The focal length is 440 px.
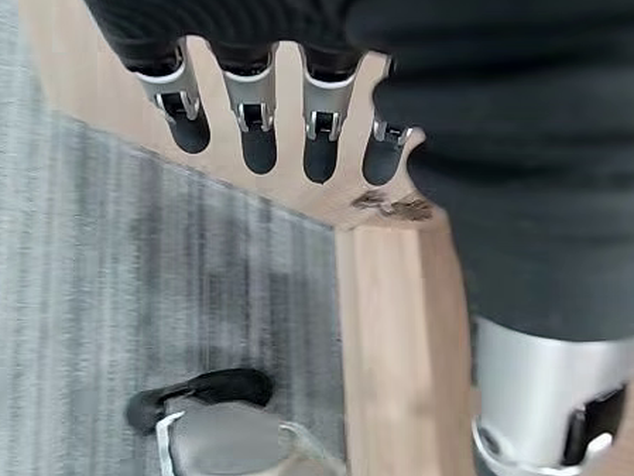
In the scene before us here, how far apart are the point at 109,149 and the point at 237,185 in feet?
0.574

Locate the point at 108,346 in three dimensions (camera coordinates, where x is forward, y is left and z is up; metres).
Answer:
(0.527, 0.261, -0.135)

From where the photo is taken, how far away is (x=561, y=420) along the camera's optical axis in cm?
7.2

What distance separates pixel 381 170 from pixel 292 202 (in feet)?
1.499

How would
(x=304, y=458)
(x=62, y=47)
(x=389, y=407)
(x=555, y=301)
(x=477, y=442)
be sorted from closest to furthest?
1. (x=555, y=301)
2. (x=477, y=442)
3. (x=304, y=458)
4. (x=62, y=47)
5. (x=389, y=407)

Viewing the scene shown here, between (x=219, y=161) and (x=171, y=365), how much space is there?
0.270 m

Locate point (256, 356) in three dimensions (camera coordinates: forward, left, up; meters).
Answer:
(0.601, 0.085, -0.166)

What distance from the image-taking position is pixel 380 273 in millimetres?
638

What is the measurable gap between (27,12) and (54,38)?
2.9 cm

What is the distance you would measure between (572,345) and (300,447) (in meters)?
0.254

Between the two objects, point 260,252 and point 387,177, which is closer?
point 387,177

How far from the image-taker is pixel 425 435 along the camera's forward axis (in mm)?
601

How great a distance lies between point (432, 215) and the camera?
0.601 metres

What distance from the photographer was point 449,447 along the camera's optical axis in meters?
0.610

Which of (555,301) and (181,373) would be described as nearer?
(555,301)

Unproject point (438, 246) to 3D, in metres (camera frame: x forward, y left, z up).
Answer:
(0.685, -0.182, -0.014)

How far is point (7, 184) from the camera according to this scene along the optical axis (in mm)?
528

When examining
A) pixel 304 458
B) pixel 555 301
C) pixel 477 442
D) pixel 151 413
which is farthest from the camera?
pixel 151 413

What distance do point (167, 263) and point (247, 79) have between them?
47.3 centimetres

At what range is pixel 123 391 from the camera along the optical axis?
1.710 ft

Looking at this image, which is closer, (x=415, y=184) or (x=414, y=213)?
(x=415, y=184)

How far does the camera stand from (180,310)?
22.56 inches

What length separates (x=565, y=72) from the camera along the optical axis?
0.163ft
